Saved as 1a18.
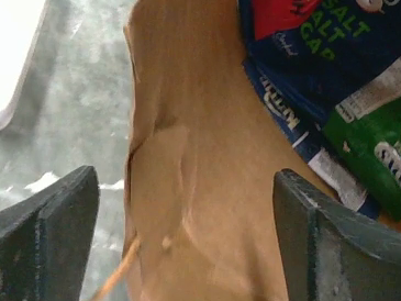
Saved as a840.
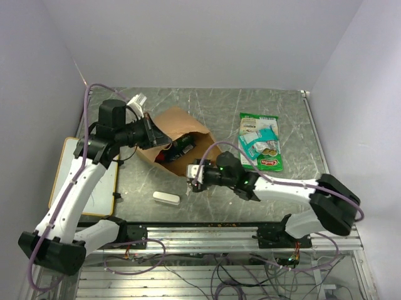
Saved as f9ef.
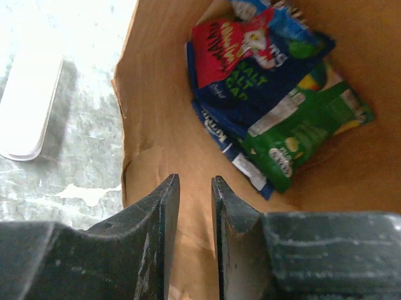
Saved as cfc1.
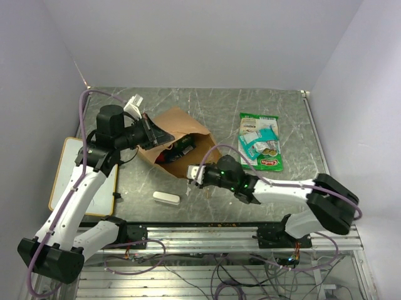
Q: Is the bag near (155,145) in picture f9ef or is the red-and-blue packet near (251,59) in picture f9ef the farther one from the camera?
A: The red-and-blue packet.
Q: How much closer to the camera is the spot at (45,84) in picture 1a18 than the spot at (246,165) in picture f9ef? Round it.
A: 0.05 m.
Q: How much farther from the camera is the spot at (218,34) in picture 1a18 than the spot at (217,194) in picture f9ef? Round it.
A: 0.18 m.
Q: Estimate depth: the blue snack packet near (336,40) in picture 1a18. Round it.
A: 0.33 m.
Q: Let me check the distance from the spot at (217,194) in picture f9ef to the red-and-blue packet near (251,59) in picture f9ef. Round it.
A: 0.24 m.
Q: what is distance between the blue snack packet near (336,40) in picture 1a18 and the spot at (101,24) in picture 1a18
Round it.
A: 0.18 m.
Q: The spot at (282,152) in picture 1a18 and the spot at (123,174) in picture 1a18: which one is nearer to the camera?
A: The spot at (123,174) in picture 1a18.
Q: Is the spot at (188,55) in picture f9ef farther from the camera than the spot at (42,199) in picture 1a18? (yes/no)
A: Yes.
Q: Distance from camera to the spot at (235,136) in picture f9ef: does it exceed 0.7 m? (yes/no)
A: No.
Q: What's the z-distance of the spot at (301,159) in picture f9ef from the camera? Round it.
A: 0.32 m.
